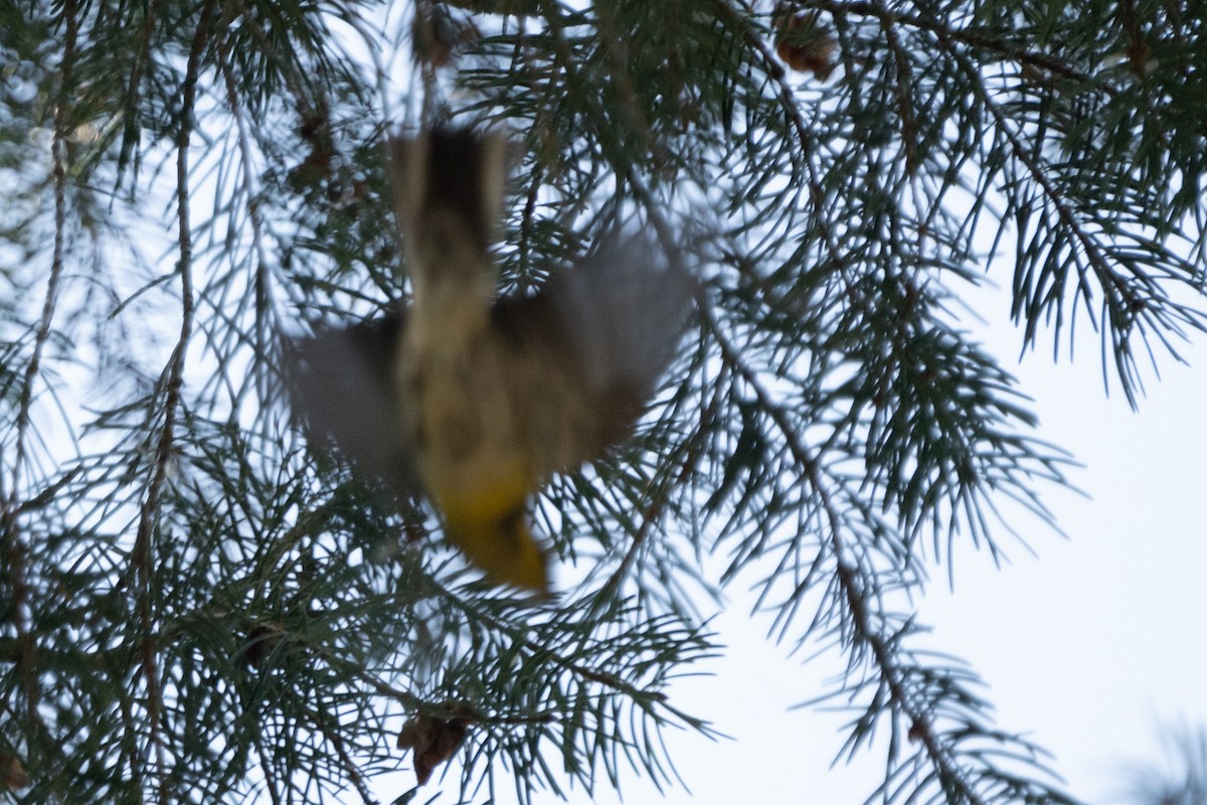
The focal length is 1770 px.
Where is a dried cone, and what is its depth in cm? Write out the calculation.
Pixel: (434, 740)
Edges: (415, 756), (465, 713)
Apparent size = √((465 − 415)² + (756 − 713)²) = 66 px
Physical size ≈ 1.9 cm
Depth = focal length × physical size / apparent size = 1770 × 1.9 / 66 = 51.0 cm
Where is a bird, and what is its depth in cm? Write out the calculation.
Pixel: (489, 360)
Edges: (453, 544), (507, 139)
Apparent size = √((507 − 453)² + (544 − 139)²) = 409 px
Physical size ≈ 11.2 cm
Depth = focal length × physical size / apparent size = 1770 × 11.2 / 409 = 48.5 cm
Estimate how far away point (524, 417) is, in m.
0.48
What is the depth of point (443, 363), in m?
0.47
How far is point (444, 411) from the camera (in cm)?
47.1
